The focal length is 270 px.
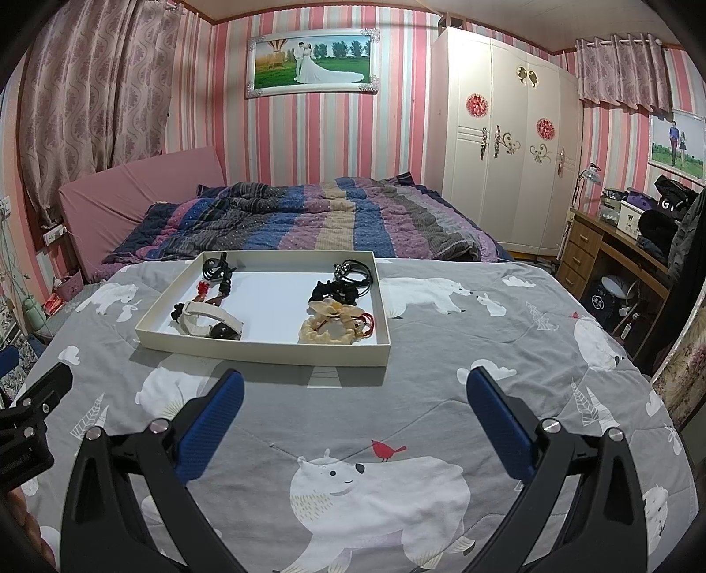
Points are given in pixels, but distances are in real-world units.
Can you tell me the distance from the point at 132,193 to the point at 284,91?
182.4 cm

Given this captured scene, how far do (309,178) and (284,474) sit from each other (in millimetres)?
2888

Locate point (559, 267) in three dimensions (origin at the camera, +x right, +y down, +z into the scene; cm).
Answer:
(187.8, -20.7, 195.4)

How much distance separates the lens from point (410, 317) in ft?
1.258

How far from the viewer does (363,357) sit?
29.2 cm

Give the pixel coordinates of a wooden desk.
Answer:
[617,251]

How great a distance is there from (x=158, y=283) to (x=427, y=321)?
0.490 meters

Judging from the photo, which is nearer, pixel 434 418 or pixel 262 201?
pixel 434 418

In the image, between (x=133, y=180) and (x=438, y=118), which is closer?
(x=133, y=180)

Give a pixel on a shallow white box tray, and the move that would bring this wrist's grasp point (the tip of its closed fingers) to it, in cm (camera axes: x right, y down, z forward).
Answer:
(260, 348), offset (-10.3, 2.8, 15.3)

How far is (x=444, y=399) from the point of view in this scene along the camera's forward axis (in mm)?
261

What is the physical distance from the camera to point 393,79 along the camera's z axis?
6.961ft

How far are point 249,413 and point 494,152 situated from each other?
2584mm

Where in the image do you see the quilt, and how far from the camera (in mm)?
[441,335], 348 mm

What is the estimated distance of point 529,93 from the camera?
5.258 feet

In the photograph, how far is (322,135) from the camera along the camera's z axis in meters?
2.464

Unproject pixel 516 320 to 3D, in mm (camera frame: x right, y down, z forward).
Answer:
(256, 48, 371)

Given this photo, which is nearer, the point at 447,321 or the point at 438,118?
the point at 447,321

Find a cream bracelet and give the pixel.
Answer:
[329, 329]

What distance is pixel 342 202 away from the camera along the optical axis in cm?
163.2

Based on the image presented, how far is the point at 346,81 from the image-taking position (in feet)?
7.013

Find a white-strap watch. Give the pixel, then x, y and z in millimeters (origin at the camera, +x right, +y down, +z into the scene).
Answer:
(212, 324), at (-201, 49, 349)
